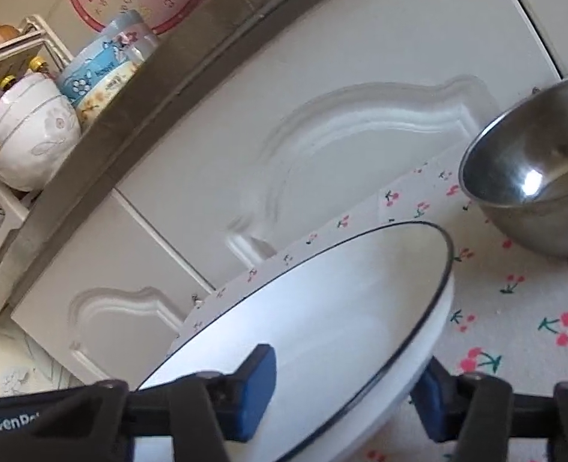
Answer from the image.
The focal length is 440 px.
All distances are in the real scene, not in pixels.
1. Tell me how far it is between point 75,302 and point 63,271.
Somewhere around 53 mm.
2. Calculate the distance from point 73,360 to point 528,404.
I get 682 mm.
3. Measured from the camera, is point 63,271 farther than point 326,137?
yes
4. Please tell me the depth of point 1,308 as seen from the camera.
Roughly 576 mm from the viewpoint.
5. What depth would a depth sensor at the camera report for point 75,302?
Looks like 537 mm.
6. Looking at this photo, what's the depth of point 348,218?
Roughly 342 mm.
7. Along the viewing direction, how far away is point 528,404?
I'd say 78 mm.
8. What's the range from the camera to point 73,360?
620 mm or so.
